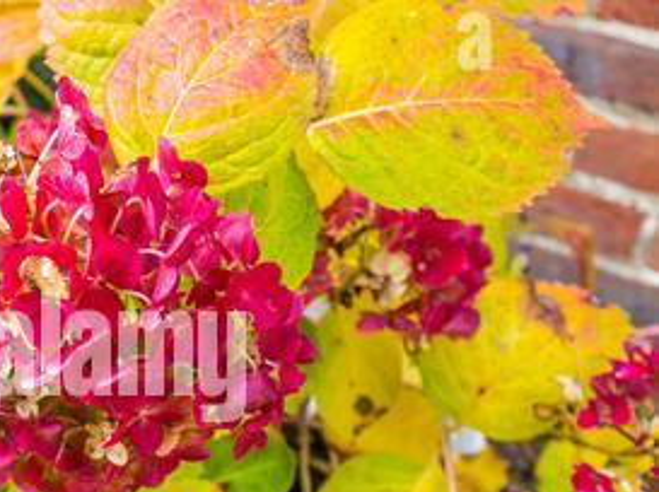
Prompt: What is the depth value of the red brick at column 590, row 220?
Response: About 2.41 m.

